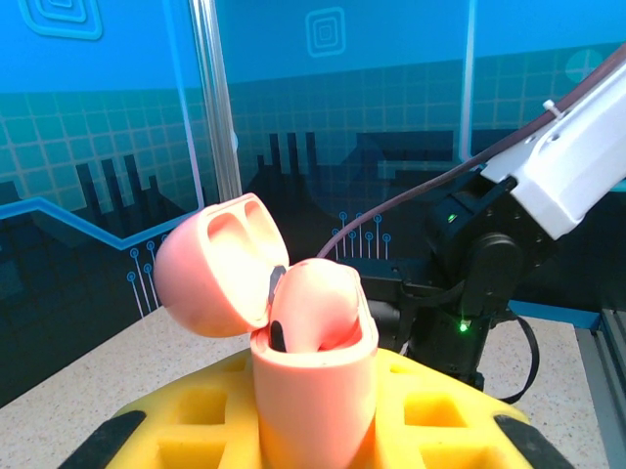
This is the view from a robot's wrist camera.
Input: Depth of the salmon-pink charging case near (315, 342) from the viewer?
Output: That's 0.063 m.
Input: Compare point (378, 410) with point (368, 234): which one is closer to the camera?
Output: Point (378, 410) is closer.
Input: Check whether the distance from the camera to point (478, 272) exceeds 0.5 m. Answer yes or no.
Output: No
Input: How far apart are point (472, 88) and point (368, 234) in real space, point to point?
Output: About 0.322 m apart.
Input: Find the distance between point (580, 450) and the camera.
Output: About 0.387 m from the camera.
Input: How far into the scene is point (32, 442), counting from the camera?
Output: 0.454 m or so.
Input: How far away does point (527, 272) sit from the point where this was shot?
Output: Maybe 0.250 m.
Input: What's the as-the-crow-flies distance from point (32, 442) to the salmon-pink charging case near (315, 342)?
Output: Somewhere around 0.567 m.
